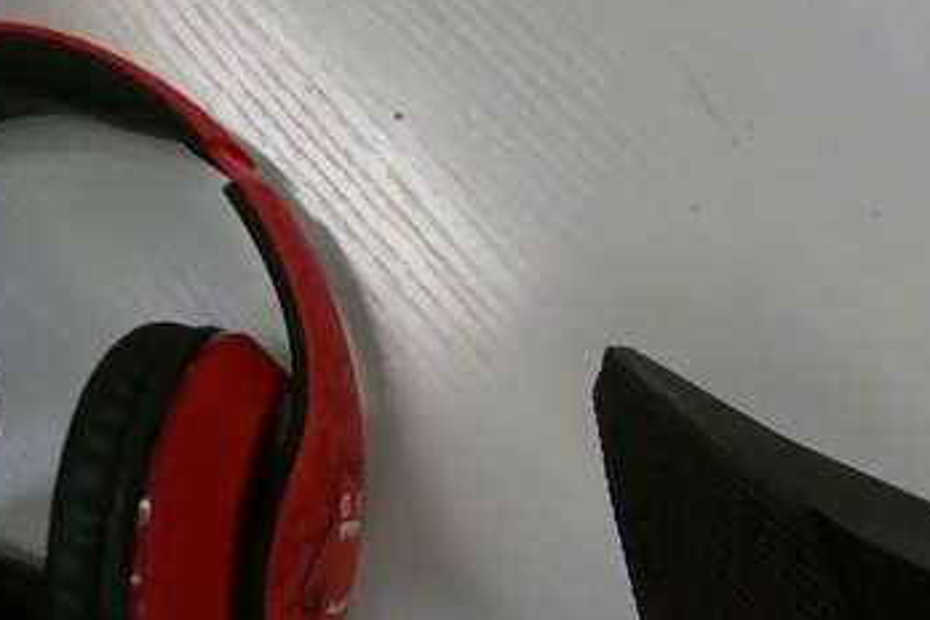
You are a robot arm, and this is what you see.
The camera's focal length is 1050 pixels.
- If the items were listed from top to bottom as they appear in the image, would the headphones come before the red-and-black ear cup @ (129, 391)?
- No.
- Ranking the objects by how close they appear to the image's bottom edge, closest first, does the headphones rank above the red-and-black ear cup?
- Yes.
